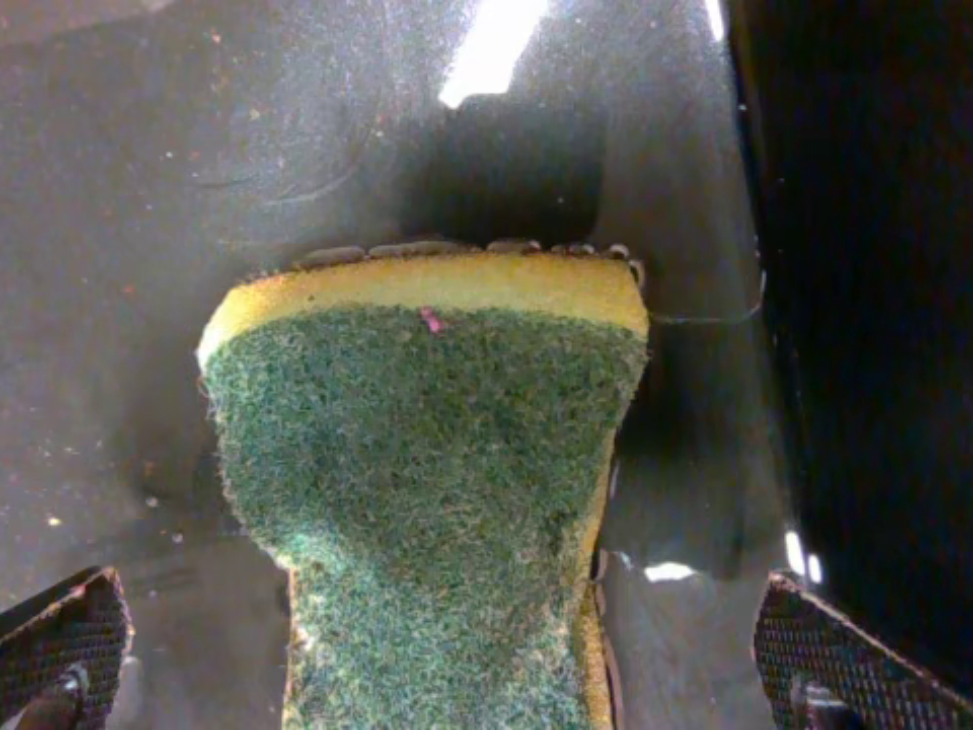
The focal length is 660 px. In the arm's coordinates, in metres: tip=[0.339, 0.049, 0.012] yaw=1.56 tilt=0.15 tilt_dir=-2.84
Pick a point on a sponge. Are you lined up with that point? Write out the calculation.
Sponge: pixel (424, 378)
Going straight down, the gripper lands at: (442, 542)
Offset right in the image ≈ -0.001 m
Offset up in the image ≈ 0.035 m
Image right, in the arm's axes = (cos(yaw), sin(yaw)) = (cos(1.56), sin(1.56)) = (0.011, 1.000)
Image up, in the arm's axes = (-sin(yaw), cos(yaw)) = (-1.000, 0.011)
Move = offset right × image right + offset up × image up = -0.001 × (0.011, 1.000) + 0.035 × (-1.000, 0.011) = (-0.035, -0.001) m
Target = tip + move = (0.339, 0.049) + (-0.035, -0.001) = (0.304, 0.048) m
Length of the move = √((-0.035)² + (-0.001)²) = 0.035 m
Lined up (within 0.02 m)? 0.035 ≥ 0.02, so no
